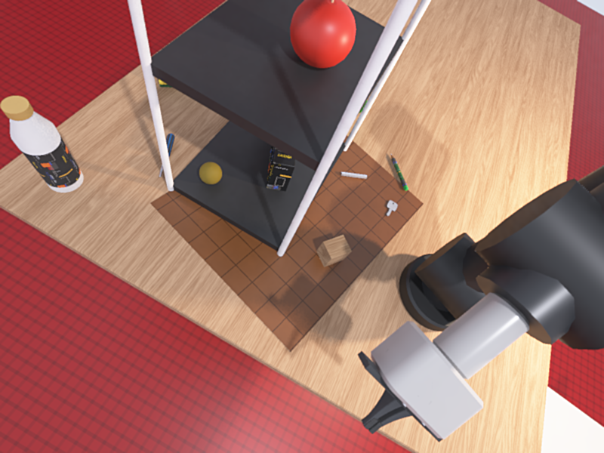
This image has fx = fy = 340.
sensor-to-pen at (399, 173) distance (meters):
0.754
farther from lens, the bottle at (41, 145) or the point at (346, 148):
point at (346, 148)
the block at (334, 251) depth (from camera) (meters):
0.589
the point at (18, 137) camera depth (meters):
0.451
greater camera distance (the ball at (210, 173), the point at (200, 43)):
ball at (210, 173)
